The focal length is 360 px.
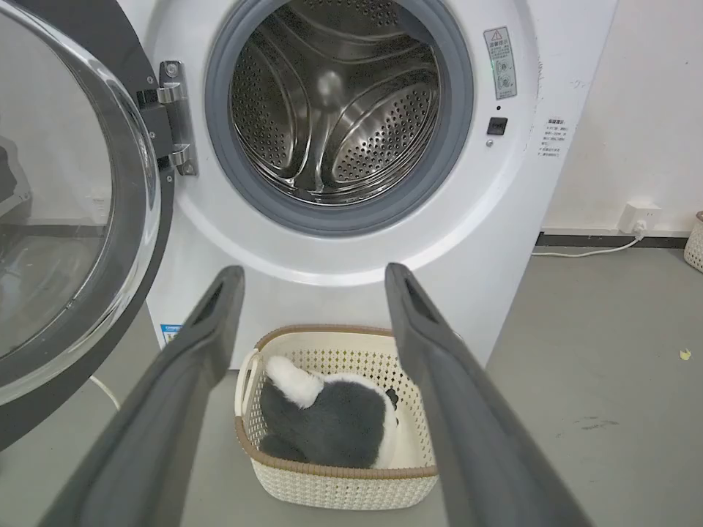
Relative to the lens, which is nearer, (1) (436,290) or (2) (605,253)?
(1) (436,290)

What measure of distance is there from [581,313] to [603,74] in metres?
0.612

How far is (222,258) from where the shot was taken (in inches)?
20.58

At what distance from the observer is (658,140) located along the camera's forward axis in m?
1.031

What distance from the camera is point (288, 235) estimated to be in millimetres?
533

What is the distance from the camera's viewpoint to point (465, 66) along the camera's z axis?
424mm

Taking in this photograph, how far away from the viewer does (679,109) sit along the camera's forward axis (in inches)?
38.75

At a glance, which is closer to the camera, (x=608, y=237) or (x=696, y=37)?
(x=696, y=37)

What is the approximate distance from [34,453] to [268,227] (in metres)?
0.529

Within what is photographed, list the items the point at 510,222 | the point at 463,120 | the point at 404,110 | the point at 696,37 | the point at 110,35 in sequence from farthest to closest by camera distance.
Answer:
the point at 696,37
the point at 404,110
the point at 510,222
the point at 463,120
the point at 110,35

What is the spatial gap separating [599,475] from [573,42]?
63.3 cm

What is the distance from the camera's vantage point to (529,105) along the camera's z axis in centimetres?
44.7

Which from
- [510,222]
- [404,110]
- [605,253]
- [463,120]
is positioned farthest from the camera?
[605,253]

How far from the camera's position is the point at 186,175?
0.471m

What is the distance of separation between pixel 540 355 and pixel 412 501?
1.532 ft

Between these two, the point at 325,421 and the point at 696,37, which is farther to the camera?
the point at 696,37

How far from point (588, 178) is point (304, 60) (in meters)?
0.889

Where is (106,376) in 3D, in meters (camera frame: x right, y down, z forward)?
(-0.476, 0.221, 0.657)

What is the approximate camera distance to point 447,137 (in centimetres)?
47.2

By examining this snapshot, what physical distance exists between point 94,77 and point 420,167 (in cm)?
39.0

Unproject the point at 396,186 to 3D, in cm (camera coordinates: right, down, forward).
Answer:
(6.4, -11.2, 52.4)

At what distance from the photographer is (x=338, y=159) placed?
819mm

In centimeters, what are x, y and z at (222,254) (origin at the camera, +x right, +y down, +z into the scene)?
(-19.2, -1.3, 52.0)
